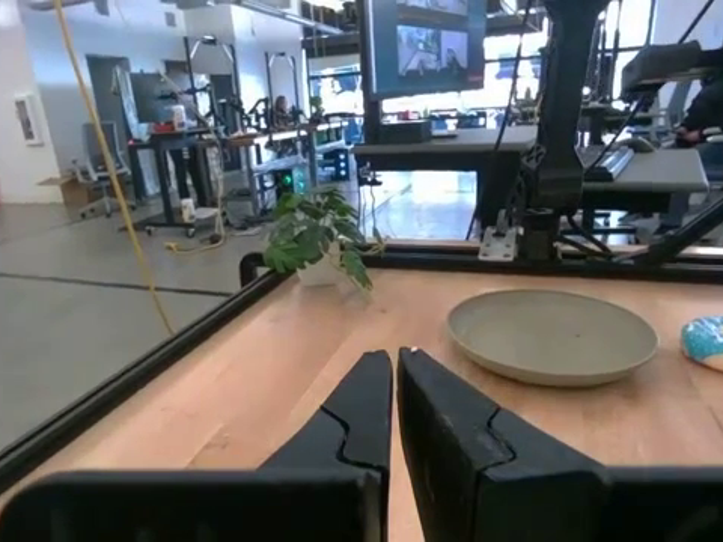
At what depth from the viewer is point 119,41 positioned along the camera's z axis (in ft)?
14.423

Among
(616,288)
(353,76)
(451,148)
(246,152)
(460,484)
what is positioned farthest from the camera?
(353,76)

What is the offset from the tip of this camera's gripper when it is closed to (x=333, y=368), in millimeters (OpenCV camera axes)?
(-34, 77, 377)

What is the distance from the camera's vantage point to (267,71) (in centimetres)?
460.8

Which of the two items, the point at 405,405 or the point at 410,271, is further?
the point at 410,271

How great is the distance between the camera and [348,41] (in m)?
4.555

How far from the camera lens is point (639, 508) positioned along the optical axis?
35mm

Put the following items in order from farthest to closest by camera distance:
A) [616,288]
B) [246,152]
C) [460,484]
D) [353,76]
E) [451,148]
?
[353,76] → [246,152] → [451,148] → [616,288] → [460,484]

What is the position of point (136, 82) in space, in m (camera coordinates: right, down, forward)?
(-1.937, -1.623, 4.103)

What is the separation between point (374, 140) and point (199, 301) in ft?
5.533

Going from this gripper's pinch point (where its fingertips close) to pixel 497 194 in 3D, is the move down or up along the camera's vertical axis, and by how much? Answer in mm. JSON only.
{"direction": "up", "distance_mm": 175}

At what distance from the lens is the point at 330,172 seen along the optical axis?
4.313 meters

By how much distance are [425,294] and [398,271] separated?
100 millimetres

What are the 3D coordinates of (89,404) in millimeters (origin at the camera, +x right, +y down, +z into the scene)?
(-241, 118, 419)

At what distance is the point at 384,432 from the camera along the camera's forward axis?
0.222 feet

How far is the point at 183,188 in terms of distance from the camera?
383.5 centimetres

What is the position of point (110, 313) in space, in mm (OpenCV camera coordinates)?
(-1314, 225, 2489)

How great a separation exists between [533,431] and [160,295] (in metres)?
2.823

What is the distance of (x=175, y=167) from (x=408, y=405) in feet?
13.352

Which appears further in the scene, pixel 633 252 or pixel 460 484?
pixel 633 252

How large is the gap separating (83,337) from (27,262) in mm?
1669

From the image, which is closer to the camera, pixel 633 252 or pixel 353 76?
pixel 633 252

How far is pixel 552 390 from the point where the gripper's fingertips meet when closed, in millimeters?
368

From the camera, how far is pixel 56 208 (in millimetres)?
5219

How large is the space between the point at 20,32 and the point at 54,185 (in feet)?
4.714

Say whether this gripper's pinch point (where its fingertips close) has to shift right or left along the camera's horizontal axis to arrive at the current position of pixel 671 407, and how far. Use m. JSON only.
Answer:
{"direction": "right", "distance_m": 0.243}

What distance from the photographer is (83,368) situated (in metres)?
1.965
